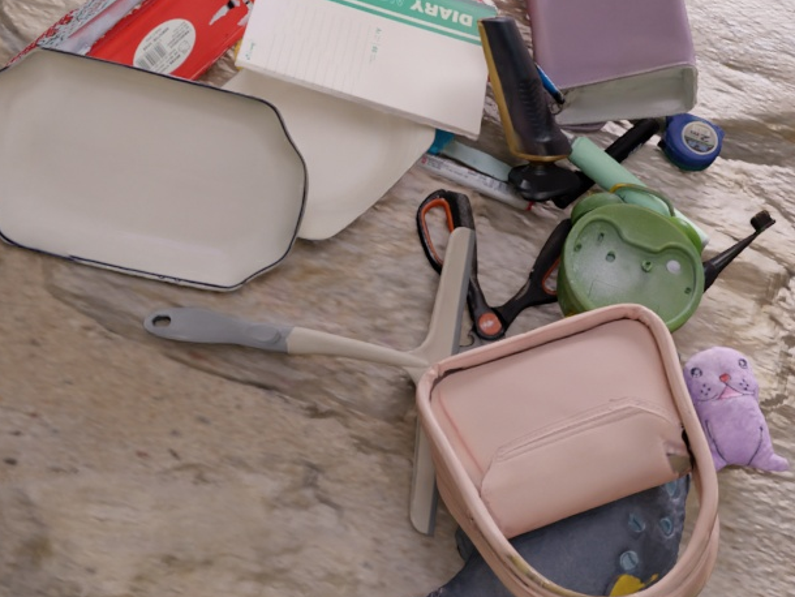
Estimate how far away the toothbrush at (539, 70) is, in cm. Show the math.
Edges: (504, 16), (563, 106)
True size across the view ≈ 9.6 cm
Size in pixels = √((563 − 504)² + (106 − 16)²) = 108 px
Focal length ≈ 1200 px
Depth = focal length × true size ÷ size in pixels = 1200 × 9.6 ÷ 108 = 106.7 cm
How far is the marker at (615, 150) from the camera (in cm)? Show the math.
Edges: (554, 205), (660, 119)
True size across the view ≈ 12.3 cm
Size in pixels = √((660 − 554)² + (205 − 119)²) = 136 px
Depth = focal length × true size ÷ size in pixels = 1200 × 12.3 ÷ 136 = 108.5 cm
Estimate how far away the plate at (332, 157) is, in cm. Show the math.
Edges: (222, 86), (424, 150)
True size across the view ≈ 17.8 cm
Size in pixels = √((424 − 222)² + (150 − 86)²) = 212 px
Depth = focal length × true size ÷ size in pixels = 1200 × 17.8 ÷ 212 = 100.8 cm
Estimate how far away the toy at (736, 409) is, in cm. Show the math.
Edges: (713, 346), (760, 471)
True size across the view ≈ 10.8 cm
Size in pixels = √((760 − 713)² + (471 − 346)²) = 134 px
Depth = focal length × true size ÷ size in pixels = 1200 × 10.8 ÷ 134 = 96.7 cm
